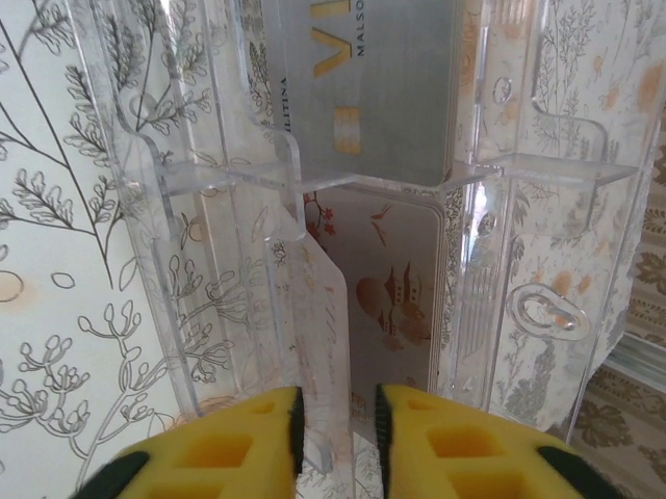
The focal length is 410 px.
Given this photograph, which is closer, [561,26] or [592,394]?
[561,26]

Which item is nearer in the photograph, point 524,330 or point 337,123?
point 337,123

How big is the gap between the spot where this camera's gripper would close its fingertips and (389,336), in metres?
0.027

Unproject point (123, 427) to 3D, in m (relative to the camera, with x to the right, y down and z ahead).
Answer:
(-0.076, 0.064, 0.144)

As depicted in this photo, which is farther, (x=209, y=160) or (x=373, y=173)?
(x=209, y=160)

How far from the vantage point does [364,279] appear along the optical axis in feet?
0.365

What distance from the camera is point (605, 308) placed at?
423 mm

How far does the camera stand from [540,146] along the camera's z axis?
0.831ft

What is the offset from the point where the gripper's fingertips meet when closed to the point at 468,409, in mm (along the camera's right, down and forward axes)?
(24, -5, -17)

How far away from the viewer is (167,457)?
0.209 feet

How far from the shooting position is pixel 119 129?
114mm

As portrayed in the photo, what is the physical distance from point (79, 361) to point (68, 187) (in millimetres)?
56

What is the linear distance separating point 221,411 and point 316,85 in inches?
3.02

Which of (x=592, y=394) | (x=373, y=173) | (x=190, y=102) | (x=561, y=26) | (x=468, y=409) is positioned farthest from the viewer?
(x=592, y=394)

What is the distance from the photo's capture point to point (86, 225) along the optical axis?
117mm

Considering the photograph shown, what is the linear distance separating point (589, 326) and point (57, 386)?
0.466m

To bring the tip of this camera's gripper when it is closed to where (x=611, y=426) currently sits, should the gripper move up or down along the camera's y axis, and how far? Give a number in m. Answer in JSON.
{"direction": "down", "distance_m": 0.191}

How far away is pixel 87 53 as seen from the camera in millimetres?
105

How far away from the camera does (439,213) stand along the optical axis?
0.295ft

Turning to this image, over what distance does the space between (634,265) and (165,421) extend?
510mm

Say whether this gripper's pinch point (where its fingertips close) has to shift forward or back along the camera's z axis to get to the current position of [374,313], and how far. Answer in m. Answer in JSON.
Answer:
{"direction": "forward", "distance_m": 0.021}

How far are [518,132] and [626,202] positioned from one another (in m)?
0.223

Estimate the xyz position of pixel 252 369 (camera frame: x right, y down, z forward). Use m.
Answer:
(-0.035, 0.051, 0.171)

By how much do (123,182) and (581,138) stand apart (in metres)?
0.290

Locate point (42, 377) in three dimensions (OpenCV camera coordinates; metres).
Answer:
(-0.090, 0.039, 0.122)

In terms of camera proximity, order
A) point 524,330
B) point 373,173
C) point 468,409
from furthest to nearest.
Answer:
point 524,330 → point 373,173 → point 468,409

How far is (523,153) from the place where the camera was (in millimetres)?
244
